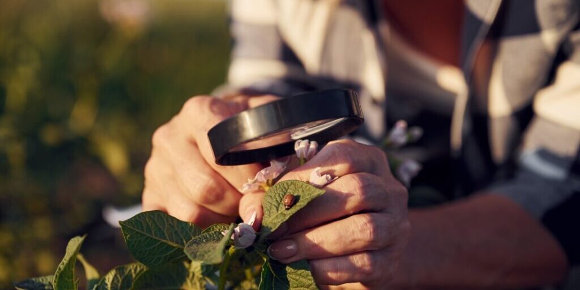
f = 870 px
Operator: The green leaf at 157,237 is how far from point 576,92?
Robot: Roughly 15.1 in.
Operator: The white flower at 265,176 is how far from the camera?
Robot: Roughly 19.7 in.
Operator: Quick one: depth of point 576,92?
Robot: Roughly 27.3 in.
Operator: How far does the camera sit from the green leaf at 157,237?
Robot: Roughly 18.6 in.
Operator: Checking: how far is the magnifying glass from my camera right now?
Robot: Roughly 18.4 in.
